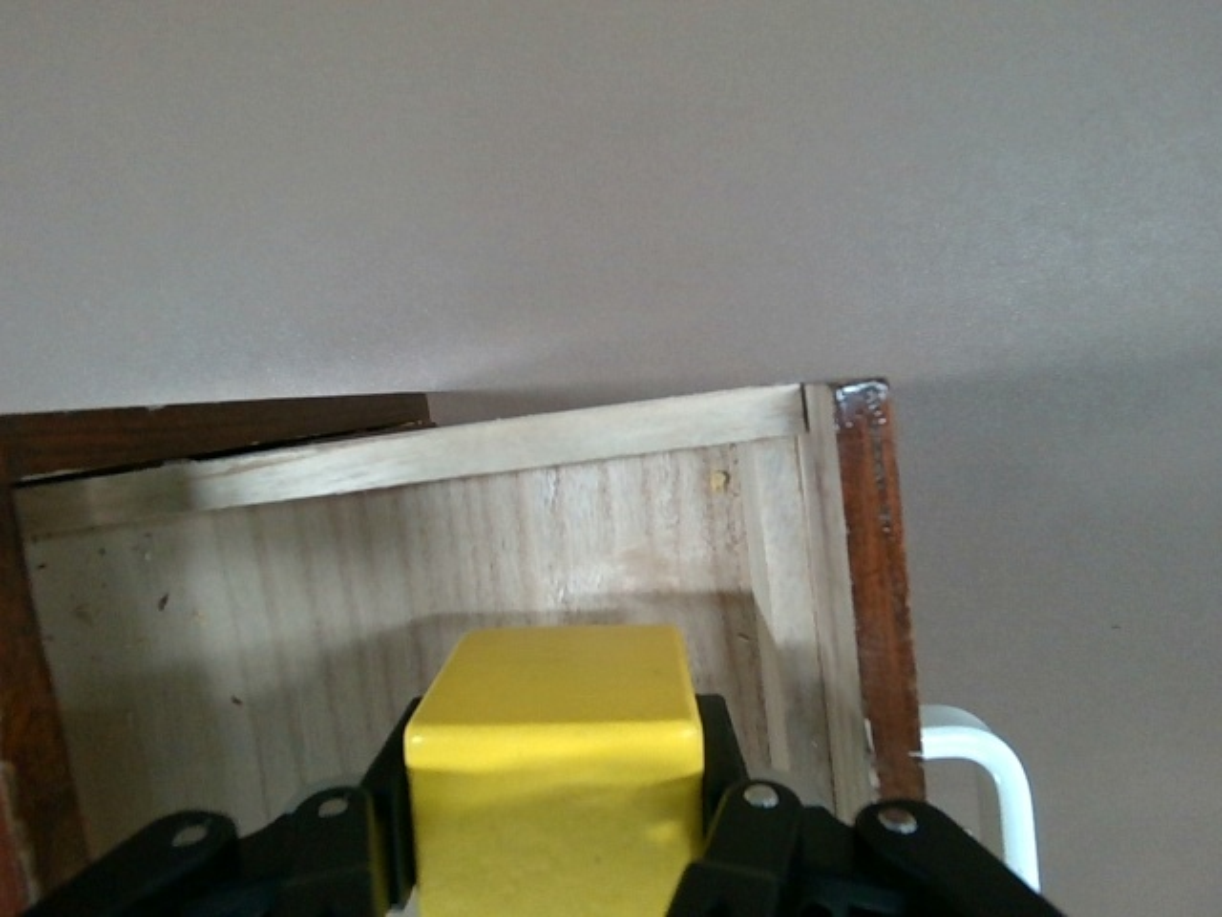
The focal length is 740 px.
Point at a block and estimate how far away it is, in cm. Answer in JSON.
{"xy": [554, 757], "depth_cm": 12.4}
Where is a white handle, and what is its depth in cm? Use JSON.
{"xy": [993, 772], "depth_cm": 16.6}
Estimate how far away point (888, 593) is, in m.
0.127
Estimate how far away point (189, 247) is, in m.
0.322
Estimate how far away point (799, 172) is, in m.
0.289
